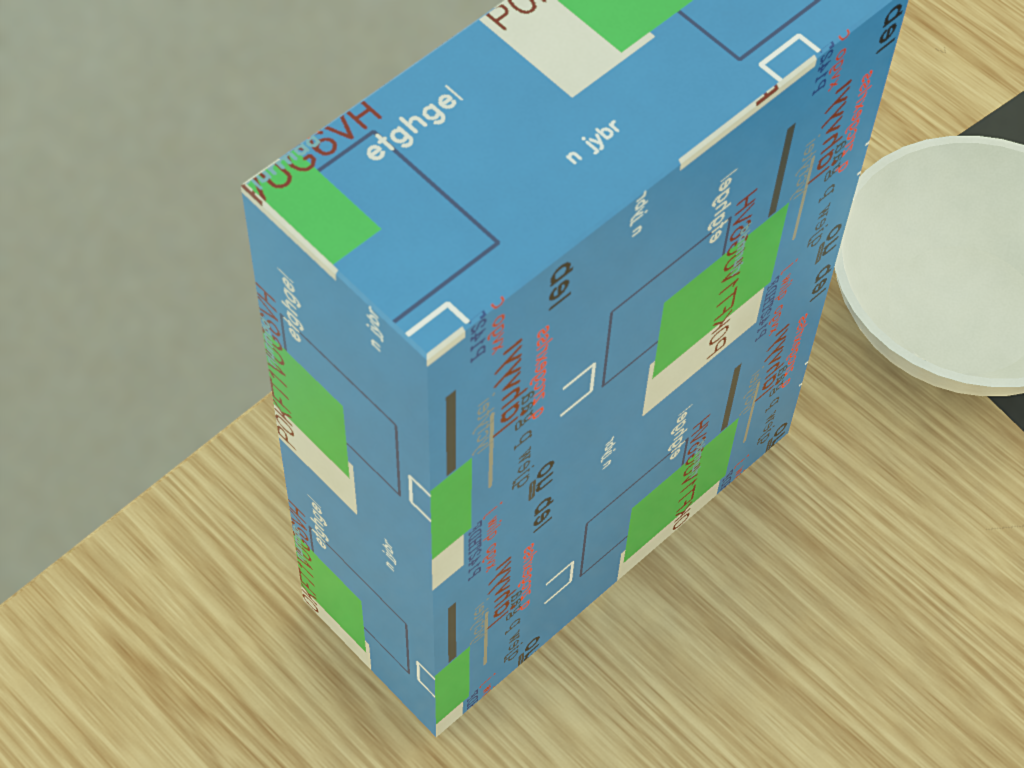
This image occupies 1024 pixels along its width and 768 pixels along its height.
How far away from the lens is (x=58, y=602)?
63.0 centimetres

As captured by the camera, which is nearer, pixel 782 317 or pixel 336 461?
pixel 336 461

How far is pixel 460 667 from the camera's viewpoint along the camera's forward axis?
58.1 cm

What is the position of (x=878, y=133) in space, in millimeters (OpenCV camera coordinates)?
(129, -88, 729)

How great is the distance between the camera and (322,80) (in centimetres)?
117.8

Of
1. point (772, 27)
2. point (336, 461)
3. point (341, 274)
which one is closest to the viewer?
point (341, 274)

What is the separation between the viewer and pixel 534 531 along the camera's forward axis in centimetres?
54.9

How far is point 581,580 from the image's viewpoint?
0.609 meters

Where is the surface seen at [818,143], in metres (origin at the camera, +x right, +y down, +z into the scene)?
(0.075, -0.059, 0.508)

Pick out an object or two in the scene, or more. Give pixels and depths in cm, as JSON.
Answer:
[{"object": "box", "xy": [549, 308], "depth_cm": 45.5}]

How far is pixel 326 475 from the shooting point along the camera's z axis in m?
0.532

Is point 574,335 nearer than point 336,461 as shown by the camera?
Yes

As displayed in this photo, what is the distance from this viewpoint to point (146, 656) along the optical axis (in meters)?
0.621

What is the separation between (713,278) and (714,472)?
128 mm

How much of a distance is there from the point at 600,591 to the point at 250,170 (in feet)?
1.999

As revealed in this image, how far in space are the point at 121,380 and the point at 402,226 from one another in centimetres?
81.6

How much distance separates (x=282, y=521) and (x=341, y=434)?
0.150 metres

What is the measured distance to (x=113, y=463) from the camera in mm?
1290
